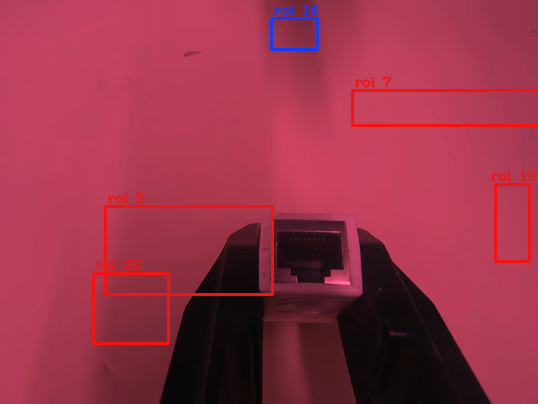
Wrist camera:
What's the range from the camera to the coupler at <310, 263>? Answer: 0.070 meters
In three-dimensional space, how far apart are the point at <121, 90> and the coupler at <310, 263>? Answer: 0.097 meters
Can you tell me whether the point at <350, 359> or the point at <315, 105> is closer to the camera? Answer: the point at <350, 359>
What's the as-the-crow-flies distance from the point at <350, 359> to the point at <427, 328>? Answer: 0.023 meters
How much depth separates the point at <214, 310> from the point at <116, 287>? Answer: 0.032 meters
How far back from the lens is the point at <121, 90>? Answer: 0.121 meters
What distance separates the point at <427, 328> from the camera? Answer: 0.060 meters
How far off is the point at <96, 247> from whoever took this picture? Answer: 0.097 meters
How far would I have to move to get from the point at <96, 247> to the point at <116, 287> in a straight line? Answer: 0.014 meters
